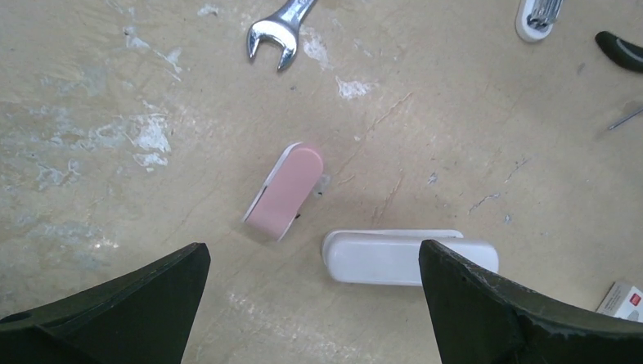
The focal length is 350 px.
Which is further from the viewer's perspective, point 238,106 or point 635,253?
point 635,253

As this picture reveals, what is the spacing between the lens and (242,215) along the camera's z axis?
0.773 feet

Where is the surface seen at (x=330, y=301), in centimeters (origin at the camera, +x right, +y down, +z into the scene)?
(0.6, 8.4, 24.6)

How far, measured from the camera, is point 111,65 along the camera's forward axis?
0.726 feet

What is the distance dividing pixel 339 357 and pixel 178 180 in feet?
0.543

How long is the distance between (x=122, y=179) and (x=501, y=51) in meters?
0.284

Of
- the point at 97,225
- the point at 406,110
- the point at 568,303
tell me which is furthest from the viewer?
the point at 568,303

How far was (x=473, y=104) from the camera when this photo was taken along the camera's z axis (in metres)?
0.261

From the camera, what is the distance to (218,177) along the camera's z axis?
23.3 centimetres

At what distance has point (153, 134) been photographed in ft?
0.741

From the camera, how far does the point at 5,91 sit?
21.3 cm

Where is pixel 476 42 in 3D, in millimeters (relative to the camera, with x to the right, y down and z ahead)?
(117, -105, 261)

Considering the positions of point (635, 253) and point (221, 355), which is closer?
point (221, 355)

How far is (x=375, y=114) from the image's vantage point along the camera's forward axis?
24.9 cm

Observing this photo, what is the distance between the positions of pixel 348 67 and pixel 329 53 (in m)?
0.016

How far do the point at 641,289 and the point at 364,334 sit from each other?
0.249 metres

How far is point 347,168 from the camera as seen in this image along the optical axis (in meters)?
0.247

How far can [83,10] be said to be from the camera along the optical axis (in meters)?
0.219

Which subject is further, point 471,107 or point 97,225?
point 471,107

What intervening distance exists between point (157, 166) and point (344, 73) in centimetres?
13.9

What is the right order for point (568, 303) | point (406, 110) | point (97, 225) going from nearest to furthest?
point (97, 225) < point (406, 110) < point (568, 303)

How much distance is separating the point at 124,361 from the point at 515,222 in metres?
0.272

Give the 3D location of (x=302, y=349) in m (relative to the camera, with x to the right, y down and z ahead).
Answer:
(-0.013, 0.118, 0.244)
